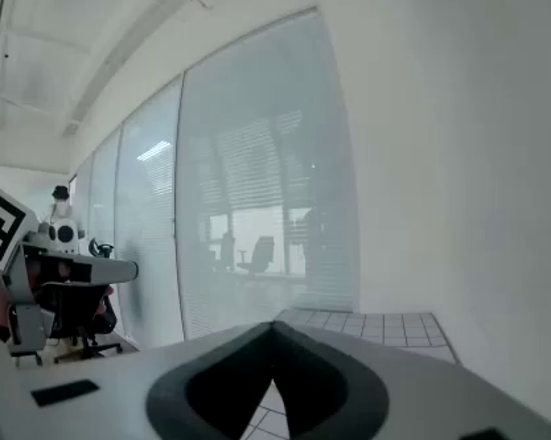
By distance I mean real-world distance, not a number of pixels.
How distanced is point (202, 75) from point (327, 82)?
889mm

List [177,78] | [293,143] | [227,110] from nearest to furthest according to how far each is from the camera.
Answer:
[293,143]
[227,110]
[177,78]

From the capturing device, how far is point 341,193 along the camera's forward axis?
77.1cm

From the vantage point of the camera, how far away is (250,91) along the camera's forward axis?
97.5 cm

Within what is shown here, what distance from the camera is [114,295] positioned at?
164.6 centimetres

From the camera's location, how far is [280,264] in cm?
87.5

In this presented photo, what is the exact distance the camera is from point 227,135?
102.4 cm

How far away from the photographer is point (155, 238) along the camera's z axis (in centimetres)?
128.3

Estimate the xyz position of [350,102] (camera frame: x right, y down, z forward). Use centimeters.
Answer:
(31.7, -49.5, 74.3)

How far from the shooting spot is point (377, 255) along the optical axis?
26.93 inches

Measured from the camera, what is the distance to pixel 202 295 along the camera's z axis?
1.077 meters

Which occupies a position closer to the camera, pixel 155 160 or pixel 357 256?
pixel 357 256

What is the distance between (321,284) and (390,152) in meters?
0.588

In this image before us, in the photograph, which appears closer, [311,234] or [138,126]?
[311,234]

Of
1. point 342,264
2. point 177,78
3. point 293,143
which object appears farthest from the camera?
point 177,78

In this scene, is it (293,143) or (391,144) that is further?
(293,143)

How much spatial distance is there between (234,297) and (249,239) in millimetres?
323

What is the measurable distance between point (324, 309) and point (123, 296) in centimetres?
187.0

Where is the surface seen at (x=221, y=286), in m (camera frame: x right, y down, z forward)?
(-0.291, 0.355, 1.017)

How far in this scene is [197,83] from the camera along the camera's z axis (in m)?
1.169

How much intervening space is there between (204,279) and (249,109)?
0.971m

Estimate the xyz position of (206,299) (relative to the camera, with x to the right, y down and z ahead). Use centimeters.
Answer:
(-39.6, 45.7, 106.4)

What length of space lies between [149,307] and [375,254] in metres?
1.603
